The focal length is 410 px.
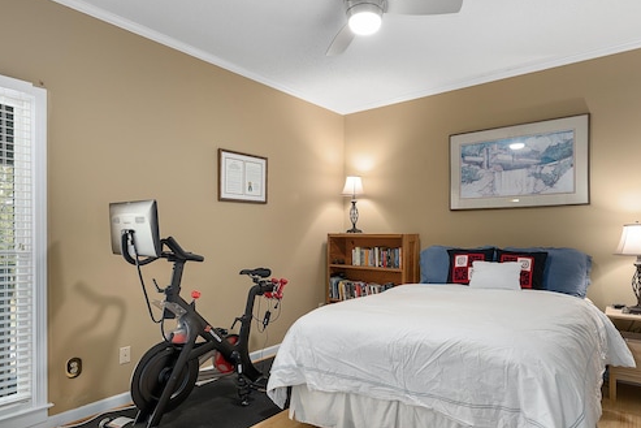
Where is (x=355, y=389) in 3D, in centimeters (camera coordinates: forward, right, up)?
(212, 19, -92)

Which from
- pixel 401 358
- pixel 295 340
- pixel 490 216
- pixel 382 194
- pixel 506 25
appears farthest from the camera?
pixel 382 194

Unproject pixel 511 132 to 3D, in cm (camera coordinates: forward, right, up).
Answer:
(372, 176, 75)

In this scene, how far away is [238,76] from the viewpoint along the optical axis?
3886 mm

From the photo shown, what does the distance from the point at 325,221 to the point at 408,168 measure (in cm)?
113

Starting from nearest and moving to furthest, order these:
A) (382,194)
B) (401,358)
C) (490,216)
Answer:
1. (401,358)
2. (490,216)
3. (382,194)

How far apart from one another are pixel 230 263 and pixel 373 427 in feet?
6.81

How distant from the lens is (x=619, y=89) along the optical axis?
3219 millimetres

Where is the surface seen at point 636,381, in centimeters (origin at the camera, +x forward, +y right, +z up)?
(266, 217, -115)

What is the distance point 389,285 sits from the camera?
4272 mm

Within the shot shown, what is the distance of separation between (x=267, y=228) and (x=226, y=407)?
5.75 ft

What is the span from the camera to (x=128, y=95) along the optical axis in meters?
3.10

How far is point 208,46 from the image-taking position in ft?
11.3

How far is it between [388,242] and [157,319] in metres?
2.43

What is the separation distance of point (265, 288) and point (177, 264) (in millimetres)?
697

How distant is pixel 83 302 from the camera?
9.21ft

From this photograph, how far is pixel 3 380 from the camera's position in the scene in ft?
8.12

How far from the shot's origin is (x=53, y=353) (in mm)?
2660

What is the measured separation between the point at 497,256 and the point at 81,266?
318 centimetres

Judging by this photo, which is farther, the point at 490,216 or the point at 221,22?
the point at 490,216

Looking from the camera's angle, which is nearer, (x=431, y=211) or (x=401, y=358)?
(x=401, y=358)

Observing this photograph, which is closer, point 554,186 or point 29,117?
point 29,117

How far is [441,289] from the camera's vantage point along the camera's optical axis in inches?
127
